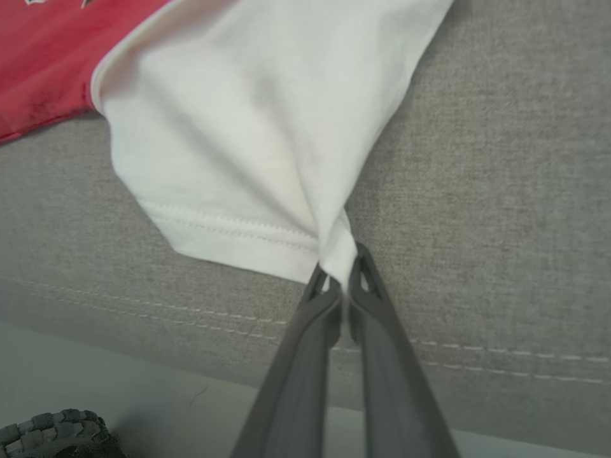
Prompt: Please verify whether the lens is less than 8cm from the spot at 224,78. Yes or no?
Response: no

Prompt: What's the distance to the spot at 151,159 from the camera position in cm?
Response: Roughly 12.0cm from the viewpoint.

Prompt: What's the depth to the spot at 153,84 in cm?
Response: It's roughly 11.5cm from the lens.

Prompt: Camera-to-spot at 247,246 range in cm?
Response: 11.1cm.

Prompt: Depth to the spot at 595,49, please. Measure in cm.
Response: 7.8cm, roughly.

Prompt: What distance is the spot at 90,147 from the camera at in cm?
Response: Maybe 15.4cm.

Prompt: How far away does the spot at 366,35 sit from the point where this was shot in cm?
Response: About 8.6cm.

